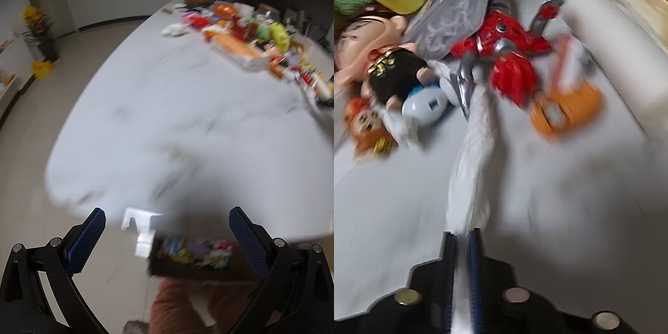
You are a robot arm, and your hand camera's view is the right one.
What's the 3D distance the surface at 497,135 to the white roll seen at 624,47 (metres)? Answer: Approx. 0.102 meters.
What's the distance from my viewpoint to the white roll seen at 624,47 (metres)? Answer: Approx. 0.157 meters.
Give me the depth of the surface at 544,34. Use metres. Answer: Approx. 0.220 meters.
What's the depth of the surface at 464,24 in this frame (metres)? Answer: Approx. 0.184 meters.
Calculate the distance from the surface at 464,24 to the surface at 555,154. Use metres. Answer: Approx. 0.108 meters.
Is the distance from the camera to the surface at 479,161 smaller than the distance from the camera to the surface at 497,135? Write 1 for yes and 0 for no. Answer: 1
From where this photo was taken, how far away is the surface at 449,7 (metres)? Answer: Approx. 0.183 meters.
